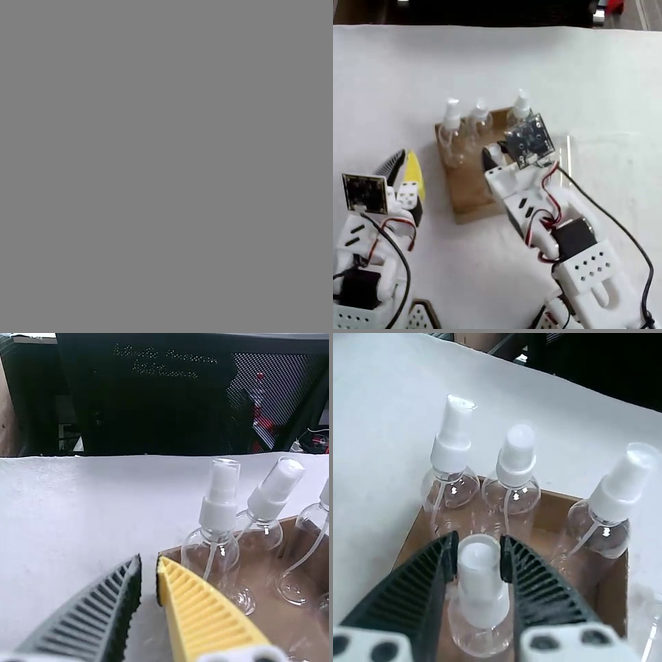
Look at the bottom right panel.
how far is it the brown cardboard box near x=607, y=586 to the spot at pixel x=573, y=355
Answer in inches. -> 17.6 inches
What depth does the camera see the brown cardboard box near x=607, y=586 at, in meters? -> 0.255 meters
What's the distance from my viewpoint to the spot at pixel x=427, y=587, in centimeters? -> 9.5 centimeters
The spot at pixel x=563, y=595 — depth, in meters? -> 0.094 meters
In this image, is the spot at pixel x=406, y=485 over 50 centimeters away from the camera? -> no
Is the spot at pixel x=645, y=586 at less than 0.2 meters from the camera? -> no
